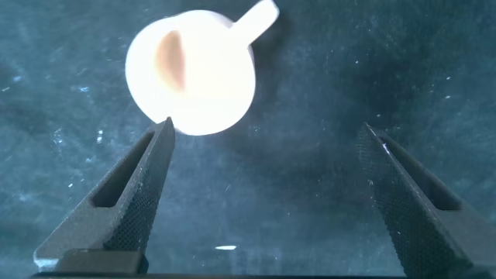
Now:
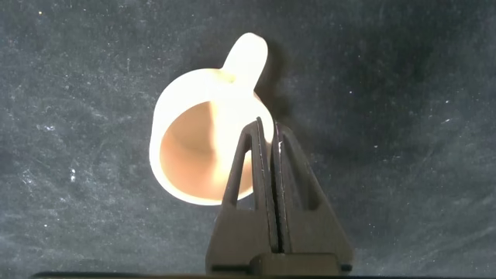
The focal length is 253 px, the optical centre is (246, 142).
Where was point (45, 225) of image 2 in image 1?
[70, 185]
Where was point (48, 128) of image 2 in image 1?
[82, 89]
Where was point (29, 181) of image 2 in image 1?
[59, 141]
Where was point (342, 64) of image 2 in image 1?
[353, 38]
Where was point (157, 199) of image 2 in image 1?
[175, 164]
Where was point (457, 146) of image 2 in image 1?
[457, 123]
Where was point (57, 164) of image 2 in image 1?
[86, 125]
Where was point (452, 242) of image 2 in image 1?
hidden
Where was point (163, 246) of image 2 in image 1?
[177, 212]
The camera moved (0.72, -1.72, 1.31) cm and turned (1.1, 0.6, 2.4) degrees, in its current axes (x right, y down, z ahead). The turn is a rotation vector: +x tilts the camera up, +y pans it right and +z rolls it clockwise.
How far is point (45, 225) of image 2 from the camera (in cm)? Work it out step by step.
Same point in image 1: (70, 185)
Lens distortion: small
Without the rotation = (70, 185) rotated by (-1.1, -0.6, -2.4) degrees = (67, 198)
Disparity in y = 198 - 225 = -27 px
Pixels from centre = 198 - 142 = 56 px
Depth = (focal length · move down - pixels from centre · move ahead) / disparity = (253 · (-1.72) - 56 · 1.31) / (-27) = (-435.16 - 73.36) / (-27) = -508.52 / (-27) = 18.8 cm
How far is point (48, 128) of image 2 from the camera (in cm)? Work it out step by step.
Same point in image 1: (82, 89)
Lens distortion: small
Without the rotation = (82, 89) rotated by (-1.1, -0.6, -2.4) degrees = (77, 101)
Disparity in x = 77 - 48 = 29 px
Pixels from centre = 77 - 246 = -169 px
Depth = (focal length · move right - pixels from centre · move ahead) / disparity = (253 · 0.72 - (-169) · 1.31) / 29 = (182.16 - (-221.39)) / 29 = 403.55 / 29 = 13.9 cm
